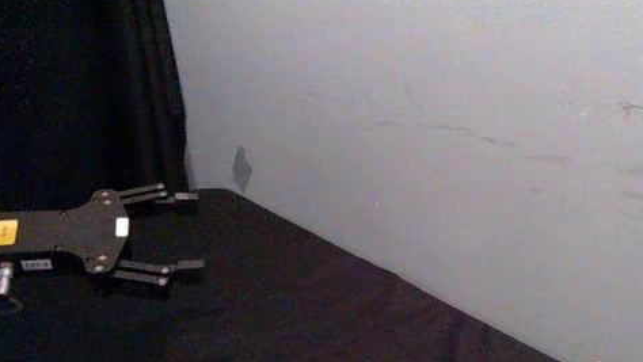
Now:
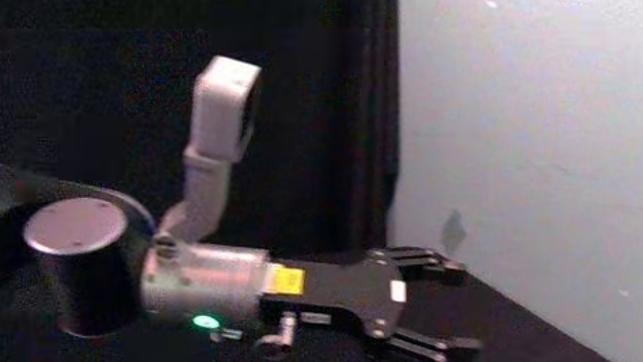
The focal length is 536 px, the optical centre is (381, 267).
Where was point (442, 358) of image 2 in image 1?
[164, 282]
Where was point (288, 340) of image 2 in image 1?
[3, 290]
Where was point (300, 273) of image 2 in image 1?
[15, 223]
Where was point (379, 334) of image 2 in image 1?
[98, 269]
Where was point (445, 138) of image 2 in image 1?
[217, 76]
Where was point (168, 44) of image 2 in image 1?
out of view
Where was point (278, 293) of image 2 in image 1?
out of view
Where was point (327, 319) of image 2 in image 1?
[48, 263]
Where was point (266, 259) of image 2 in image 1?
out of view
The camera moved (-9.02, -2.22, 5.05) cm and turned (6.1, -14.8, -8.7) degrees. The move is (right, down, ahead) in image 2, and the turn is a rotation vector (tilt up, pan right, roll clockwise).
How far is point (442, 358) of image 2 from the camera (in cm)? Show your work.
In image 1: (164, 282)
Lens distortion: small
Without the rotation = (164, 282) rotated by (-6.1, 14.8, 8.7) degrees = (308, 316)
Disparity in x = 308 - 442 = -134 px
Pixels from centre = 308 - 381 = -73 px
Depth = (focal length * move right - pixels from centre * move ahead) / disparity = (536 * (-9.02) - (-73) * 5.05) / (-134) = (-4834.72 - (-368.65)) / (-134) = -4466.07 / (-134) = 33.3 cm
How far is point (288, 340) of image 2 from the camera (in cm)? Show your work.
In image 1: (3, 290)
Lens distortion: small
Without the rotation = (3, 290) rotated by (-6.1, 14.8, 8.7) degrees = (177, 300)
Disparity in x = 177 - 288 = -111 px
Pixels from centre = 177 - 381 = -204 px
Depth = (focal length * move right - pixels from centre * move ahead) / disparity = (536 * (-9.02) - (-204) * 5.05) / (-111) = (-4834.72 - (-1030.2)) / (-111) = -3804.52 / (-111) = 34.3 cm
